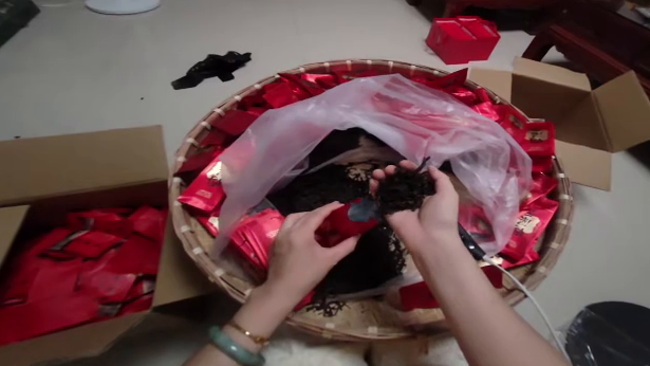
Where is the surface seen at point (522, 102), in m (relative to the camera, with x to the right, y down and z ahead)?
(0.991, -0.508, 1.464)

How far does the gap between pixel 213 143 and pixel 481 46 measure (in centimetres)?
147.9

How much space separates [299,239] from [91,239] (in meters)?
0.601

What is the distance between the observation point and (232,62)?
1.358 metres

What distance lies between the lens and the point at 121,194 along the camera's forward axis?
90.9 centimetres

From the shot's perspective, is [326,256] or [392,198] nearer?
[392,198]

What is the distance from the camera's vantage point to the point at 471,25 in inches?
55.91

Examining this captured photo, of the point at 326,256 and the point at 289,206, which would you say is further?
the point at 289,206

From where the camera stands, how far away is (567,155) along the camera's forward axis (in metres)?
0.822

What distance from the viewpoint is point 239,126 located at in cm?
62.2

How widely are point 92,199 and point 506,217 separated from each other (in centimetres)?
89.2

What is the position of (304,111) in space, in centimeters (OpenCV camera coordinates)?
(-2.9, -12.6, 44.5)

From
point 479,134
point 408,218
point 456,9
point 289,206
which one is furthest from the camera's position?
point 456,9

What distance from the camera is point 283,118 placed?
0.467 m

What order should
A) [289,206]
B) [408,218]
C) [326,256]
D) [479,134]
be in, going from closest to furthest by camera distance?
[408,218] → [326,256] → [479,134] → [289,206]

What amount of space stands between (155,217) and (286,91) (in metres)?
0.505

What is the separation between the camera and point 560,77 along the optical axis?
101.4 centimetres

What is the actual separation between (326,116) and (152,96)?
3.984ft

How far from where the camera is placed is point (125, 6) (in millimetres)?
1771

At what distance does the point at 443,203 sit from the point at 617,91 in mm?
1027

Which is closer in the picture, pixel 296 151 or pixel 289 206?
pixel 296 151

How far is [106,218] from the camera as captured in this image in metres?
0.798

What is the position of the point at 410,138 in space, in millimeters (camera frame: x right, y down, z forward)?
(127, -85, 482)
